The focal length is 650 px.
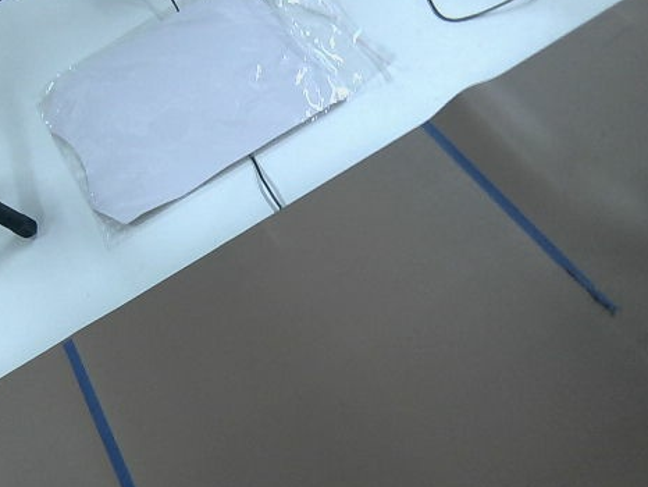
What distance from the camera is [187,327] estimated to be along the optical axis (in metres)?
0.574

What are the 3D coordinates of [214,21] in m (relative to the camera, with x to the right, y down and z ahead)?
(-0.155, -0.313, 0.925)

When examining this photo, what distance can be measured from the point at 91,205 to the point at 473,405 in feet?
1.716

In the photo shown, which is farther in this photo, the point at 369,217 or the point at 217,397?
the point at 369,217

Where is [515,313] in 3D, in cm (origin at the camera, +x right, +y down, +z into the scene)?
(15.8, 5.8, 54.0)

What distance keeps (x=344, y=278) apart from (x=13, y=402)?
0.314m

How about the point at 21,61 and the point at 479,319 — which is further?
the point at 21,61

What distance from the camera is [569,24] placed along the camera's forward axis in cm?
84.7

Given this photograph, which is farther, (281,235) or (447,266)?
(281,235)

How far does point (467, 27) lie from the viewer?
866 millimetres

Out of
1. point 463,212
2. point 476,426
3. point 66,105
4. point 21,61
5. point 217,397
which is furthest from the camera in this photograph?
point 21,61

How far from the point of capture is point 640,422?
484 mm

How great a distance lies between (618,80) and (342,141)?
0.304 metres

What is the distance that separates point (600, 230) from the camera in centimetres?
57.0

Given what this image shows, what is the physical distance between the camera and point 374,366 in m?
0.533

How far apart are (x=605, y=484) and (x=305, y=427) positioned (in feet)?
0.738

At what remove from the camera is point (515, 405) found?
0.502m

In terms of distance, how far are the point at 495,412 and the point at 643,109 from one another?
335 mm

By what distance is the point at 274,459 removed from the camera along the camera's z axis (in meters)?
0.504

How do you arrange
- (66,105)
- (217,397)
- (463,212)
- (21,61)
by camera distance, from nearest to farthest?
1. (217,397)
2. (463,212)
3. (66,105)
4. (21,61)

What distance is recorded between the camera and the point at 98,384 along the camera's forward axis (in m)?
0.557

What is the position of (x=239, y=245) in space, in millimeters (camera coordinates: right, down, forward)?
(-80, 2, 611)

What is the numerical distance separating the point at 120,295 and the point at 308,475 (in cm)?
33.6
